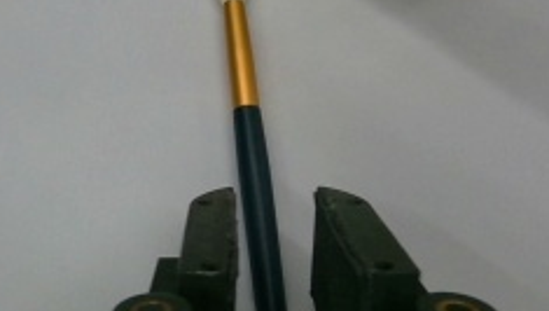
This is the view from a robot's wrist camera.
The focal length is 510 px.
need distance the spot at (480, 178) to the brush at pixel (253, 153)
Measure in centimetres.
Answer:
5.9
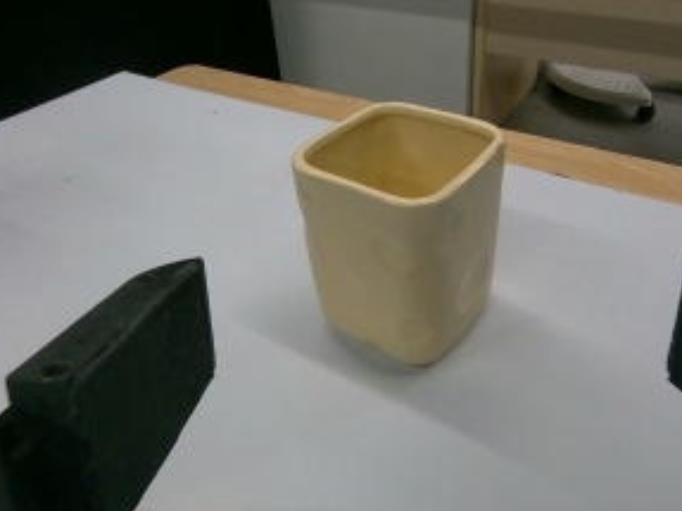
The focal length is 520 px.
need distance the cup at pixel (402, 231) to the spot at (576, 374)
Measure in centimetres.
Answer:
12.8
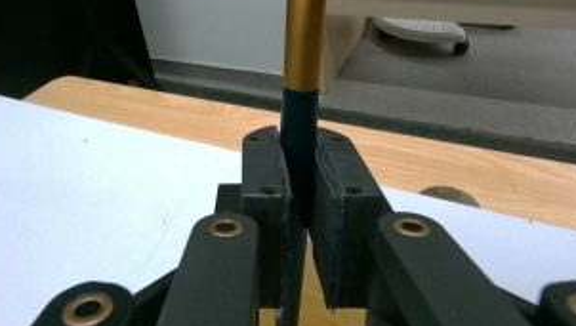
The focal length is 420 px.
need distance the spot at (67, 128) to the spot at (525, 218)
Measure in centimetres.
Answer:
43.6
